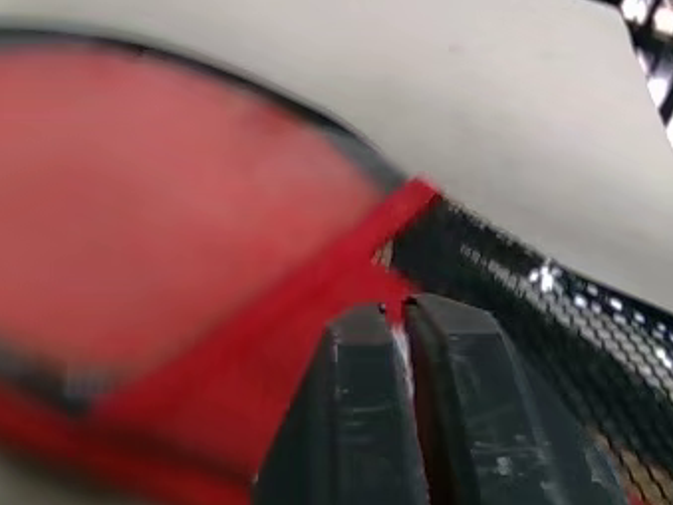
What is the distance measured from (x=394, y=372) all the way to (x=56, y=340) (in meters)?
0.096

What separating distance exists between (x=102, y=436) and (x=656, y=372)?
13.3 centimetres

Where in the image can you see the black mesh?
(580,336)

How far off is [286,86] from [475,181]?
7.9cm

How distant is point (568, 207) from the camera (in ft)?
0.937

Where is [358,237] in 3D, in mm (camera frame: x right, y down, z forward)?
(5, -4, 202)

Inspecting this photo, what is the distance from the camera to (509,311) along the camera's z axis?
7.77 inches

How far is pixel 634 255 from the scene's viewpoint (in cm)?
27.1

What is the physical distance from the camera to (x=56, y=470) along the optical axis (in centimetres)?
13.6

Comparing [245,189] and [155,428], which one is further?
[245,189]

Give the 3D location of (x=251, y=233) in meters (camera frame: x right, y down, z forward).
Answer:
(-0.021, -0.005, 0.197)

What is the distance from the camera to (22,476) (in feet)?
0.439

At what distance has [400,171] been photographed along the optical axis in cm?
24.6

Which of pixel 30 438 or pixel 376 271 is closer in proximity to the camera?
pixel 30 438

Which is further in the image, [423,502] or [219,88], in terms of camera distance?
[219,88]

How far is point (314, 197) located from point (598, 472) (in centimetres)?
15.8

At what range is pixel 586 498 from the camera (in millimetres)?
64

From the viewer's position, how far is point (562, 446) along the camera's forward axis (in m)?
0.069
